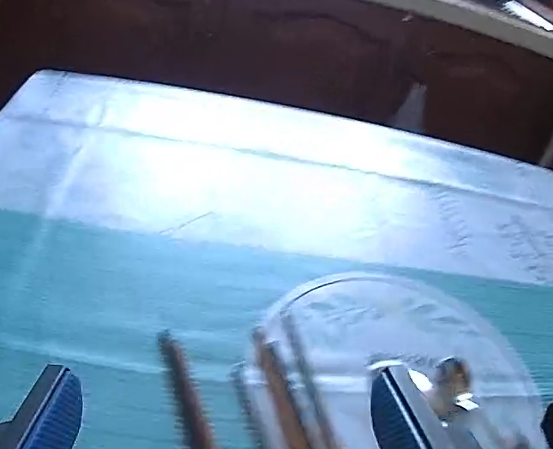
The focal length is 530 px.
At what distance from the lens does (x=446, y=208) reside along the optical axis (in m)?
0.621

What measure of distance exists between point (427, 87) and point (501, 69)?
203 millimetres

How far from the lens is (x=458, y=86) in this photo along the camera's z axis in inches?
48.24

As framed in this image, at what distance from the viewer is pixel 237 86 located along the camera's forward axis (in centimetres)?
121.0

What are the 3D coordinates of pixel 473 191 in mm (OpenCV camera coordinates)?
(262, -44, 669)

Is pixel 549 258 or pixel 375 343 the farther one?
pixel 549 258

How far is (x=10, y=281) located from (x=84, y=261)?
65mm

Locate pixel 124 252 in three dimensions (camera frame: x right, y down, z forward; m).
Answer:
(-0.130, 0.024, 0.442)

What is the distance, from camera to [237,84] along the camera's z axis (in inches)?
47.52

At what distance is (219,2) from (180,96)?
20.01 inches

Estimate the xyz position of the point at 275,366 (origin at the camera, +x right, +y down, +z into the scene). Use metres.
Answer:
(0.000, 0.101, 0.370)

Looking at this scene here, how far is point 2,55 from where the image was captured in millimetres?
977

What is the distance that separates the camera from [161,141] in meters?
0.594

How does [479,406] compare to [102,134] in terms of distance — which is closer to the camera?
[479,406]

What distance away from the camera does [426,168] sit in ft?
2.242

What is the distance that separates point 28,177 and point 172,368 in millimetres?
273

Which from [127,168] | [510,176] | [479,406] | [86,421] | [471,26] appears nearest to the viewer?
[86,421]

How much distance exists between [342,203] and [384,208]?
5.1cm

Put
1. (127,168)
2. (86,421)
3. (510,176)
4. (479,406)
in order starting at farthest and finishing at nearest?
(510,176), (127,168), (479,406), (86,421)

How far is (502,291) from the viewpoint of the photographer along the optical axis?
1.716 feet

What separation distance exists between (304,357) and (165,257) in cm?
15.1

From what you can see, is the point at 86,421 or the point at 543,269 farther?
the point at 543,269

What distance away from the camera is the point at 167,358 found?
0.356m
